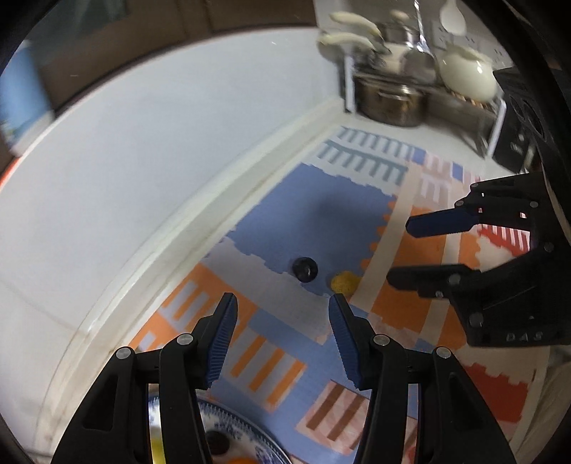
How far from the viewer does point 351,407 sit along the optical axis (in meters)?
0.151

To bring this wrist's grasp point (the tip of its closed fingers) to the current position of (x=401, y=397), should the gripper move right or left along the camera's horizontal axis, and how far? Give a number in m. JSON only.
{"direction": "right", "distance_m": 0.035}

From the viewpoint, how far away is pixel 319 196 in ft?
1.034

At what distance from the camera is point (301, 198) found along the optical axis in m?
0.317

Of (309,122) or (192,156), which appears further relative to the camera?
(309,122)

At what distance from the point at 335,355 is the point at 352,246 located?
0.130 m

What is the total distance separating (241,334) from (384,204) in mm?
255

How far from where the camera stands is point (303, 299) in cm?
22.7

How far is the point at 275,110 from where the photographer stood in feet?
1.061

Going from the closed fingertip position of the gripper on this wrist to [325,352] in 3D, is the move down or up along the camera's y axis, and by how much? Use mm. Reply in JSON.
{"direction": "down", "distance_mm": 71}

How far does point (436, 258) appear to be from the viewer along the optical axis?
22.4 centimetres

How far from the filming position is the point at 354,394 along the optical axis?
159mm

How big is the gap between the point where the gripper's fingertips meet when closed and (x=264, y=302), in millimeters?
107

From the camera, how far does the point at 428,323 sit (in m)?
0.183

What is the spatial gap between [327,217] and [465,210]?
0.634ft

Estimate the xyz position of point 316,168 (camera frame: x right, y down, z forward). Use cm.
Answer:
(5.7, -12.5, 35.5)

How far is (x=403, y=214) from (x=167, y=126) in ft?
1.053

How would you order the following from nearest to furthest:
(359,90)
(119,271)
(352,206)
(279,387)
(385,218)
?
1. (279,387)
2. (119,271)
3. (385,218)
4. (352,206)
5. (359,90)

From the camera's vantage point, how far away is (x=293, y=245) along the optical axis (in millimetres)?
270

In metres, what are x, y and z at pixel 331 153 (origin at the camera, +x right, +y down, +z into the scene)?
(0.090, -0.165, 0.379)

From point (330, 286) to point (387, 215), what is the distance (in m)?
0.134

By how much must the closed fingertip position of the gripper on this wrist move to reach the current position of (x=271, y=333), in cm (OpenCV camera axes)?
(-1.1, 5.8, 7.9)

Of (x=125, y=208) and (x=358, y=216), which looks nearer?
(x=125, y=208)

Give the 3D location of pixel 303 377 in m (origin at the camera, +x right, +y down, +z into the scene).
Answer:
(0.019, 0.127, 0.178)

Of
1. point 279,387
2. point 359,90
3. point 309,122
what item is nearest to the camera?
point 279,387

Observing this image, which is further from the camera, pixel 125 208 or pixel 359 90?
pixel 359 90

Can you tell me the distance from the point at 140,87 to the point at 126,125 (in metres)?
0.042
